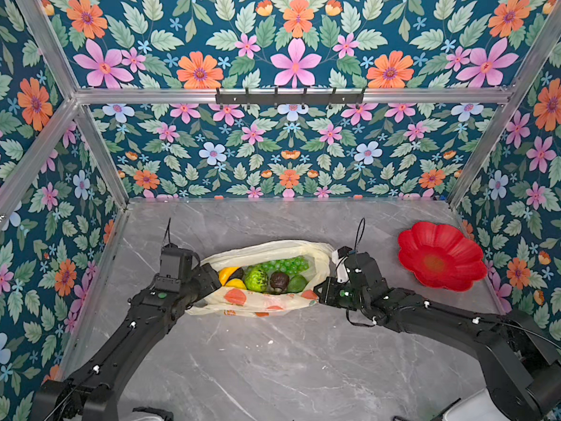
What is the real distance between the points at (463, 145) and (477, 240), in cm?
31.5
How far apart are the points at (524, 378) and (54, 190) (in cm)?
104.9
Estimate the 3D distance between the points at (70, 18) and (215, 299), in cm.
75.3
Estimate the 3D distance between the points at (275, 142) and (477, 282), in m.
0.724
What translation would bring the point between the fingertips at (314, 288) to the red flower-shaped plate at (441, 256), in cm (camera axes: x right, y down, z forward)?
41.9, -7.2, 17.6
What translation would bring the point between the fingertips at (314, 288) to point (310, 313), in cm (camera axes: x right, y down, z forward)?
-0.5, 7.8, 5.6
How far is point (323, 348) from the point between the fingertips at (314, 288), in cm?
15.6
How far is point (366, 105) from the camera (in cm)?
99.8
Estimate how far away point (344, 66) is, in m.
0.904
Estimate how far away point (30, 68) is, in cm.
81.1
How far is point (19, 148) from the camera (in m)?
0.780
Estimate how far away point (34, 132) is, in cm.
82.4
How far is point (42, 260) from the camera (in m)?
0.862
